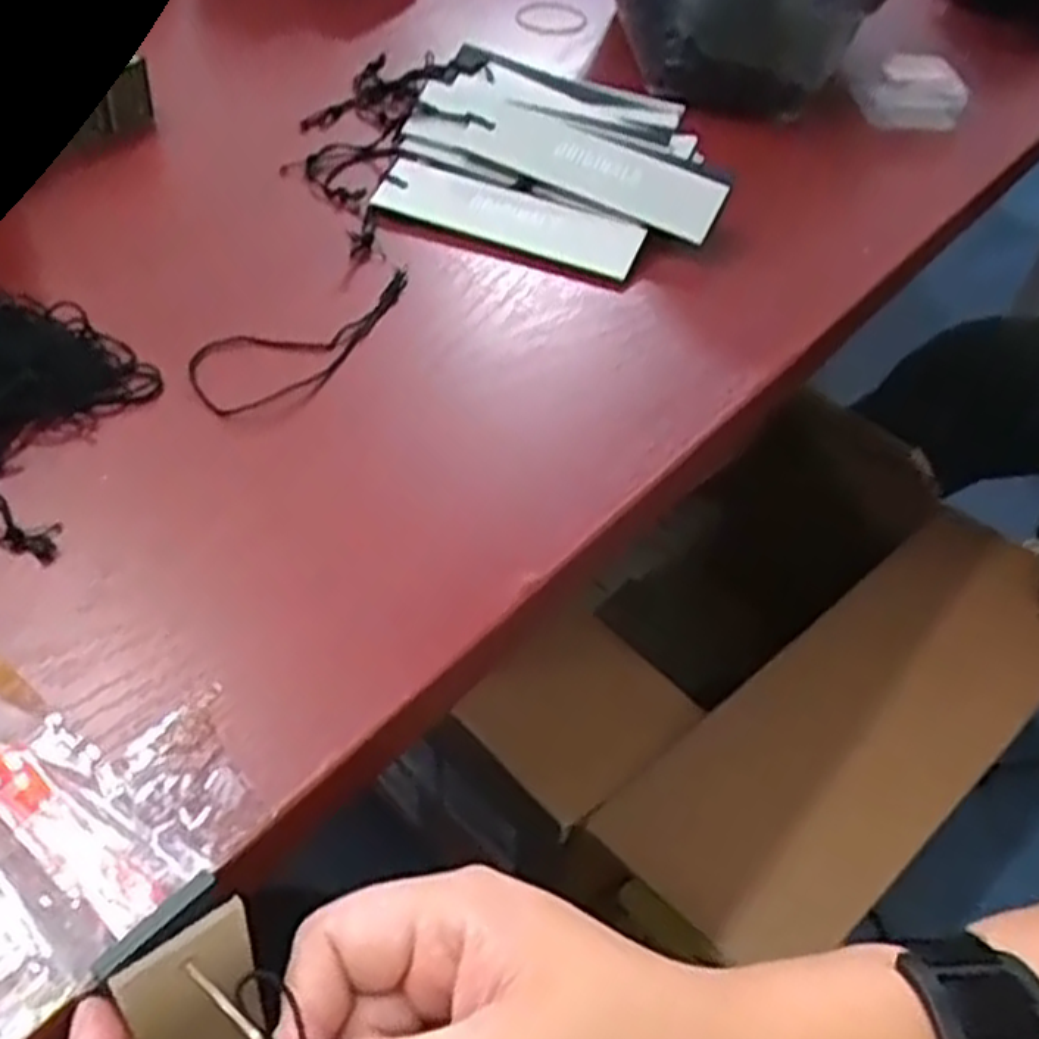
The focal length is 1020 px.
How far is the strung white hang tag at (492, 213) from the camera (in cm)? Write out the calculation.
Endpoints: (383, 181), (637, 257)
Actual size ≈ 12.4 cm
Apparent size = sqrt((637 - 383)^2 + (257 - 181)^2) = 265 px
Distance from the camera = focal length * actual size / apparent size = 1020 * 12.4 / 265 = 47.7 cm
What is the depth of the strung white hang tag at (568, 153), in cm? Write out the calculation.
Endpoints: (419, 97), (717, 215)
Actual size ≈ 15.4 cm
Apparent size = sqrt((717 - 419)^2 + (215 - 97)^2) = 321 px
Distance from the camera = focal length * actual size / apparent size = 1020 * 15.4 / 321 = 48.9 cm
